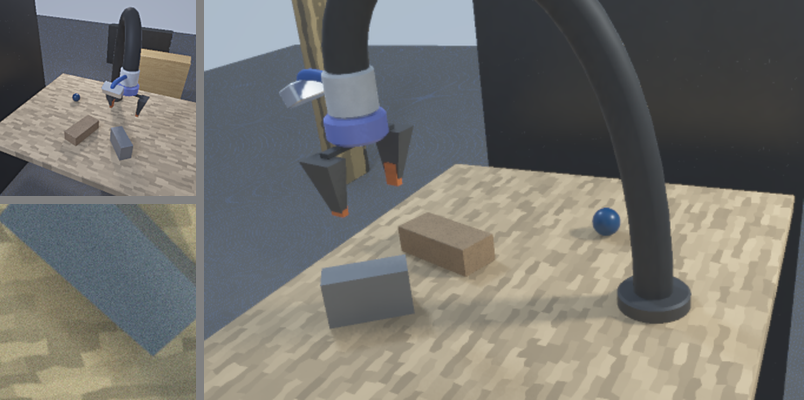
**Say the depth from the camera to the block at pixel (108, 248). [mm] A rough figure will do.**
~214 millimetres.

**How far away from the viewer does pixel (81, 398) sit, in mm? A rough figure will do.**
~324 millimetres.

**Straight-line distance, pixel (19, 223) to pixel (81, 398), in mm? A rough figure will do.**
~159 millimetres.

